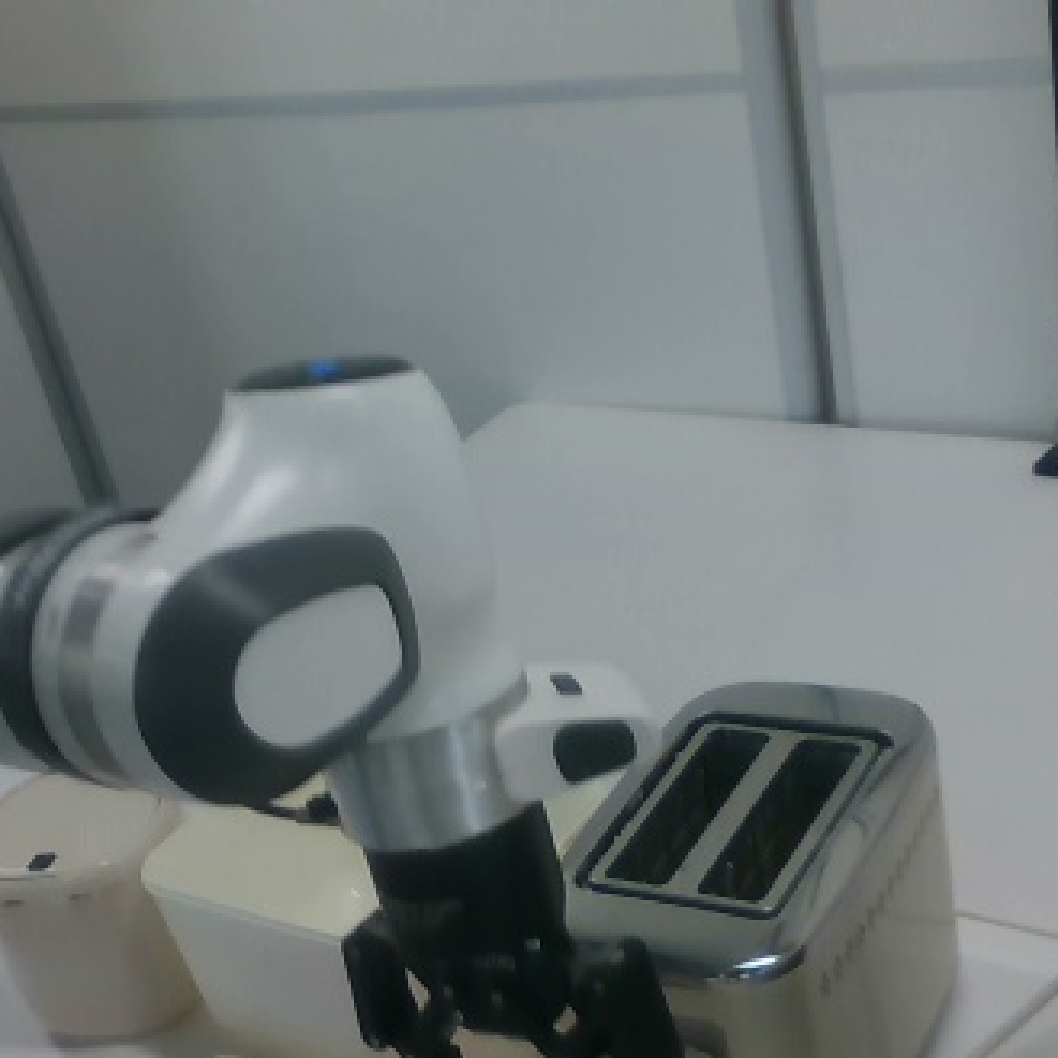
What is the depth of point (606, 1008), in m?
0.763
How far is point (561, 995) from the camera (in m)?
0.779
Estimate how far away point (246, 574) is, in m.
0.639
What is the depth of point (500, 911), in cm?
75.6
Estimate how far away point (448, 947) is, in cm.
76.1
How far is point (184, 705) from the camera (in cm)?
63.0
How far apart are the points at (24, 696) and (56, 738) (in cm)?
1.8
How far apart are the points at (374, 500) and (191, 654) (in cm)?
9.4
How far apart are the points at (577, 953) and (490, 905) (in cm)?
4.8
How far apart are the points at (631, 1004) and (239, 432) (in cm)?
26.8
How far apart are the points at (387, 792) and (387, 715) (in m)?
0.033
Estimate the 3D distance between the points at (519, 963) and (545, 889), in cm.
3.4
